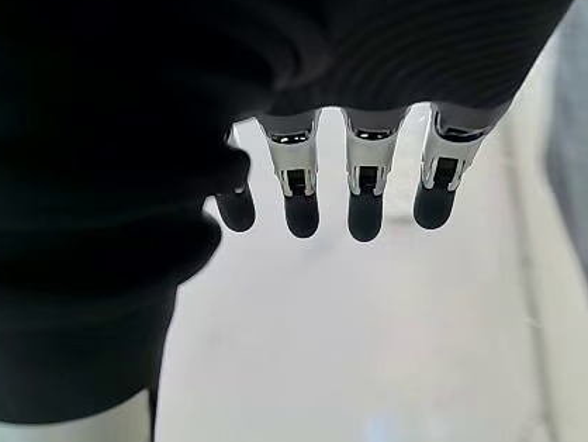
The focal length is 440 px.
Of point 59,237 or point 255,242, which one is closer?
point 59,237

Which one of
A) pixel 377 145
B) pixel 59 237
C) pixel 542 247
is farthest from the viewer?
pixel 542 247

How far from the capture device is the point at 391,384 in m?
0.70

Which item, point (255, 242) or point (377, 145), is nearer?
point (377, 145)

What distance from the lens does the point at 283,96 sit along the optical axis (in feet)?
0.30

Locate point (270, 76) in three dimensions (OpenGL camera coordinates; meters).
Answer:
(-0.003, 0.021, -0.069)

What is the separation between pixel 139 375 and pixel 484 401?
70.2 centimetres

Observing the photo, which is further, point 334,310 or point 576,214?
point 334,310

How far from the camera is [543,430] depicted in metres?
0.60

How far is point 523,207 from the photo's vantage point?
2.308 feet

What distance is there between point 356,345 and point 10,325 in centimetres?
73.2

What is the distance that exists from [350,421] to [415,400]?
0.12m

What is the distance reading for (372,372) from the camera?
0.72m

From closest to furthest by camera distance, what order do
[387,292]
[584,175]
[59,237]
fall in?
[59,237] < [584,175] < [387,292]

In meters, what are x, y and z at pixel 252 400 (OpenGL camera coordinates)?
(-0.077, -0.328, -0.779)

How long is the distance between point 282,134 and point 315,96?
0.04m

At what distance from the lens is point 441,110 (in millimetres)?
123

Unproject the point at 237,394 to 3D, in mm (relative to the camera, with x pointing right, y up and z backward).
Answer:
(-107, -322, -794)

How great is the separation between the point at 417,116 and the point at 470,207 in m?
0.19

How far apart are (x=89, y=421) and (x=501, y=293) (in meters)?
0.72

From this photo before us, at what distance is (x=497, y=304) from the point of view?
2.217 feet

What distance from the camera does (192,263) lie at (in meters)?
0.07

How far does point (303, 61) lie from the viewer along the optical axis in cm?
7.3
